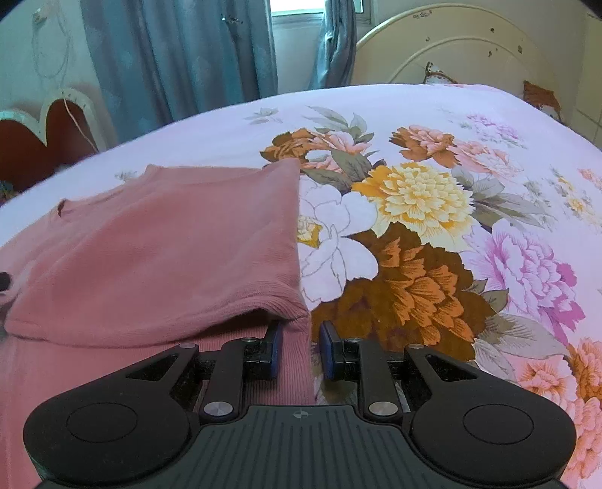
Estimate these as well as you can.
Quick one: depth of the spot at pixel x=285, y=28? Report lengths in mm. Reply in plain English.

The depth is 953 millimeters.

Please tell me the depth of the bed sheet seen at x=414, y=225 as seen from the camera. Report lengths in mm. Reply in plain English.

It's about 216 millimeters away.

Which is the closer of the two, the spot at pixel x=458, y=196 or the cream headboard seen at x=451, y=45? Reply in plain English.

The spot at pixel x=458, y=196.

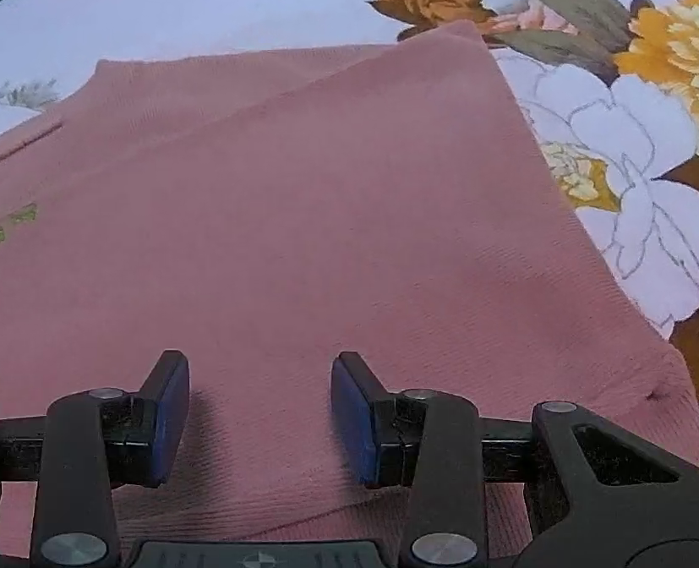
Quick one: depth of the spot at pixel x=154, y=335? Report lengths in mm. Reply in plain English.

The depth is 208 millimeters.

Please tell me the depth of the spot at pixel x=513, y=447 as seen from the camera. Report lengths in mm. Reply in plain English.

It's about 94 millimeters away.

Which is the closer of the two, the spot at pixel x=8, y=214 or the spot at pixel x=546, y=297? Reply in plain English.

The spot at pixel x=546, y=297.

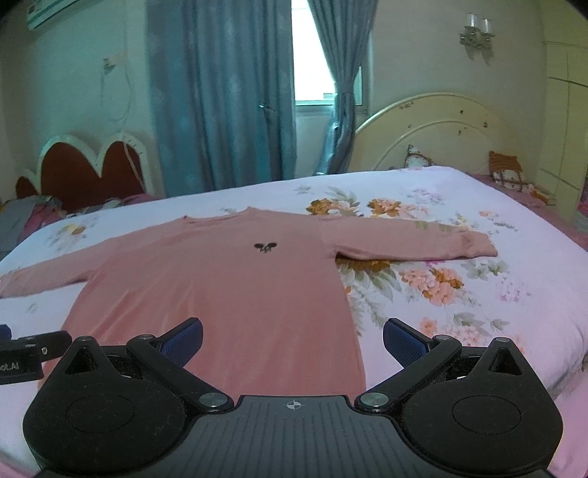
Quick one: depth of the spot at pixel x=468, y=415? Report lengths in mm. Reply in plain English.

The depth is 45 millimeters.

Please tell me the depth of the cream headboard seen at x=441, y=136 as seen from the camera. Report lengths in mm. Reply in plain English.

It's about 1616 millimeters away.

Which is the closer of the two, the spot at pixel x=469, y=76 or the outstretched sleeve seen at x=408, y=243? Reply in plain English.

The outstretched sleeve seen at x=408, y=243.

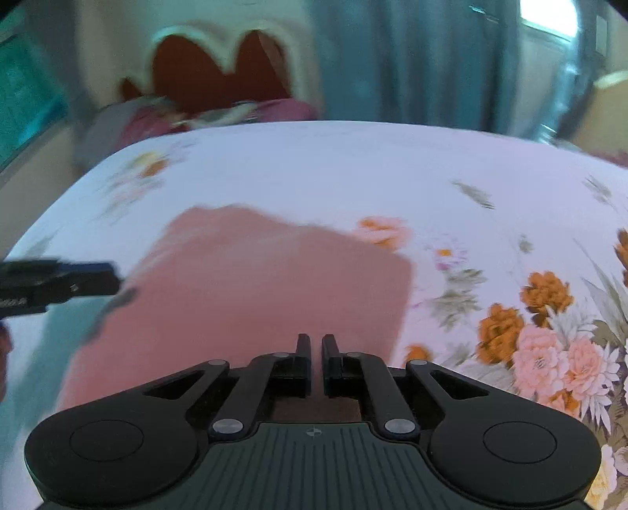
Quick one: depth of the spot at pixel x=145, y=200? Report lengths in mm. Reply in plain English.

The depth is 370 millimeters.

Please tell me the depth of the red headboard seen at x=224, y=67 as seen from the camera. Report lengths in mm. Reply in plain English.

It's about 1211 millimeters away.

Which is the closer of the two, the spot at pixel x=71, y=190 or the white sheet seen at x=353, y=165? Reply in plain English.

The white sheet seen at x=353, y=165.

